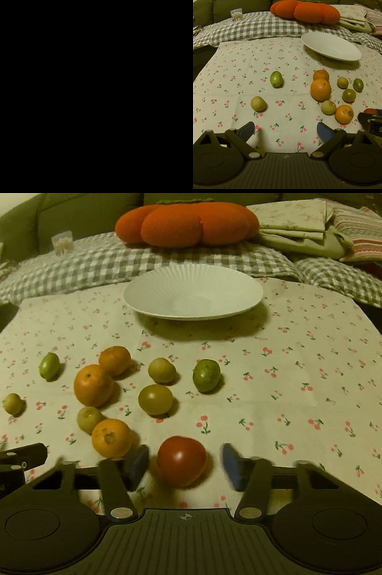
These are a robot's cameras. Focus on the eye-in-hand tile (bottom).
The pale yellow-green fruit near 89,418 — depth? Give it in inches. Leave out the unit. 7.1
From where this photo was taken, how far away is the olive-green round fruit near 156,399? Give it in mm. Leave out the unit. 194
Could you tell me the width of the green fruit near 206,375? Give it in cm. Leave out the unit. 2.9
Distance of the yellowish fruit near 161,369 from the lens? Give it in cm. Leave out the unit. 22.0
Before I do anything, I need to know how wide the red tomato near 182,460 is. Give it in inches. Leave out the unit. 1.4
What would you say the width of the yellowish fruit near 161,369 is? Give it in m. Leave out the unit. 0.031
